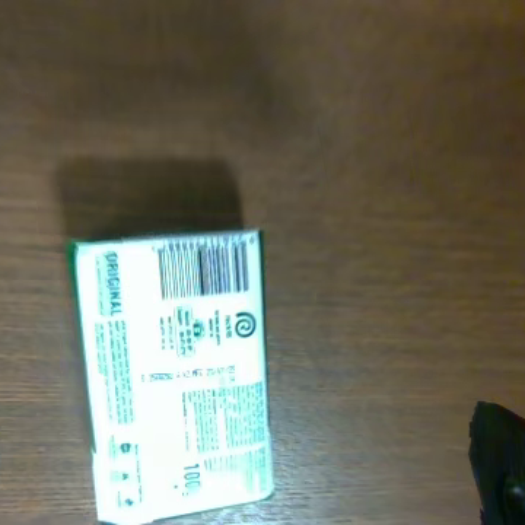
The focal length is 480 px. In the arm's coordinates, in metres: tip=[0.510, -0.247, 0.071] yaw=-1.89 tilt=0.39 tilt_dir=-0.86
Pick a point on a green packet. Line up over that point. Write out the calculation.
Green packet: at (177, 371)
Spot straight below the gripper: (186, 364)
Error right in the image ≈ -0.003 m
Error up in the image ≈ -0.002 m
Image right, in the arm's axes = (cos(yaw), sin(yaw)) = (cos(-1.89), sin(-1.89)) = (-0.314, -0.949)
Image up, in the arm's axes = (-sin(yaw), cos(yaw)) = (0.949, -0.314)
Move = error right · image right + error up · image up = -0.003 · (-0.314, -0.949) + (-0.002) · (0.949, -0.314) = (-0.001, 0.003) m
Target = tip + move = (0.510, -0.247) + (-0.001, 0.003) = (0.509, -0.244) m
Length of the move = √((-0.001)² + 0.003²) = 0.003 m
Lined up to begin with (within 0.02 m)? 0.003 < 0.02, so yes
